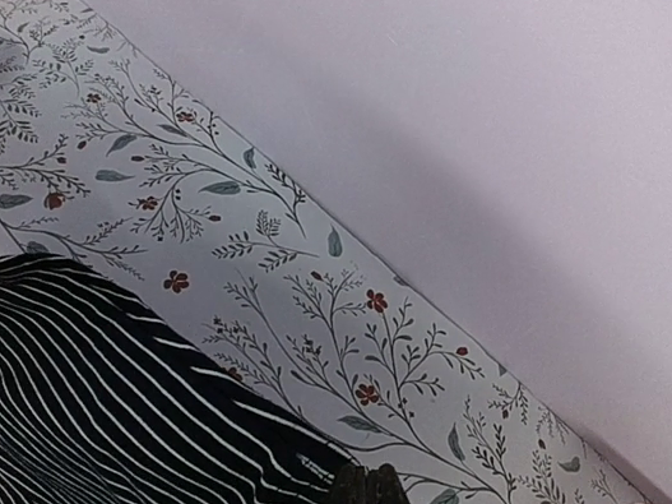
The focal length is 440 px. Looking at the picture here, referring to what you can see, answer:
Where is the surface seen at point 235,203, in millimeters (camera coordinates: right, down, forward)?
(-79, -38, 332)

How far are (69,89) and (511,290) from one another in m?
0.422

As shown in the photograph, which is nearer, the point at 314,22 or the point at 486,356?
the point at 314,22

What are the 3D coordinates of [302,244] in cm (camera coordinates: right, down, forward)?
(-2.5, -0.6, 33.1)

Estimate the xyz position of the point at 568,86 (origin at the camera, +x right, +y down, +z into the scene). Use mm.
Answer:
(126, -92, 203)

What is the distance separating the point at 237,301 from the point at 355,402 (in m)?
0.101

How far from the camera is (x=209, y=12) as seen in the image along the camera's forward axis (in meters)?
0.328

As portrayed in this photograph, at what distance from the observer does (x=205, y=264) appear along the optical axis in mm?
291

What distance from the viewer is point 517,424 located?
0.982ft

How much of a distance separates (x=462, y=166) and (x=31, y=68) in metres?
0.419

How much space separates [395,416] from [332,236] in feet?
0.486

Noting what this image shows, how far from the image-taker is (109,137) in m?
0.325

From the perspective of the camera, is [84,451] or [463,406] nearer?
[84,451]

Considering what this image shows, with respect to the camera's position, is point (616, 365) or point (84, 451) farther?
point (616, 365)

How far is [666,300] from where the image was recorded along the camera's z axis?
22.0 centimetres

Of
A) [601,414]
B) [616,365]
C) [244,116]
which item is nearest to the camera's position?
[616,365]

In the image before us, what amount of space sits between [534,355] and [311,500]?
8.37 inches

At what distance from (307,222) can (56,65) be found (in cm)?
31.1

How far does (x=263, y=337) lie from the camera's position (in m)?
0.275

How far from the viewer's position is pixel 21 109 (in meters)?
0.307

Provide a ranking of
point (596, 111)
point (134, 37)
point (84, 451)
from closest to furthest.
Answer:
1. point (84, 451)
2. point (596, 111)
3. point (134, 37)

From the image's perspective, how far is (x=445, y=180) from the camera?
0.928 feet

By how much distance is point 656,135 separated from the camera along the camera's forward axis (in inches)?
7.25
